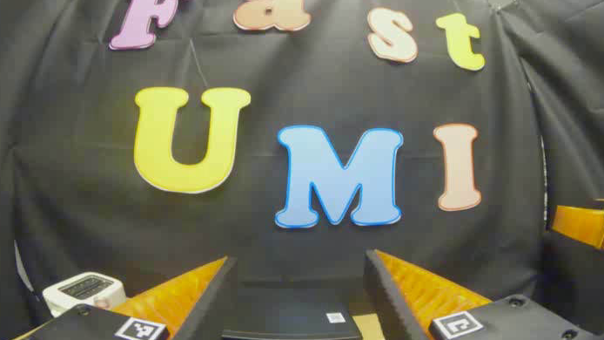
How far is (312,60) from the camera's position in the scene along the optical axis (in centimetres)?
80.6

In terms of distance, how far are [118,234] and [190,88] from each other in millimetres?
556

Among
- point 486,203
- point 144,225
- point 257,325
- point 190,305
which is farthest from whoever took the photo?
point 486,203

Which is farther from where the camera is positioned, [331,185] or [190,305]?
[331,185]

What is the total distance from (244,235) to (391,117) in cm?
58.9

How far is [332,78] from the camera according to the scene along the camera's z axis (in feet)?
2.655

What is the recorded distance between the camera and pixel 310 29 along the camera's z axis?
81.3 centimetres

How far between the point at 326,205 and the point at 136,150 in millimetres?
582

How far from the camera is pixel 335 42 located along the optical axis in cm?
81.8

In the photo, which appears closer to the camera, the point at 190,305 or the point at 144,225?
the point at 190,305

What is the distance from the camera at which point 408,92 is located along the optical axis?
2.731 ft

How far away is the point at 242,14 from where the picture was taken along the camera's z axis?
79.2cm

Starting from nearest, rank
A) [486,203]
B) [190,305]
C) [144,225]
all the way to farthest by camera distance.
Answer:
[190,305]
[144,225]
[486,203]

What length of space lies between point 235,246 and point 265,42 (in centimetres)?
71.2

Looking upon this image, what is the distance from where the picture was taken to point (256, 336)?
1.366 ft

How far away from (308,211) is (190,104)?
19.52 inches

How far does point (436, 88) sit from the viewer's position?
0.844 metres

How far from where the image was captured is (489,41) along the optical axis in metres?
0.881

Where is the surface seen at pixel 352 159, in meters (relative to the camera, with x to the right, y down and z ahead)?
(0.146, -0.033, 0.789)

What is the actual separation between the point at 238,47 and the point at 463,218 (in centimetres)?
97.6

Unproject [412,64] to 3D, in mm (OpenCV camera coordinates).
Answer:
(389, -404, 846)

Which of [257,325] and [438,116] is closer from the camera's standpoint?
[257,325]

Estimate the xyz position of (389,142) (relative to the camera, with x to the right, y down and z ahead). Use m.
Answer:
(0.262, -0.088, 0.799)
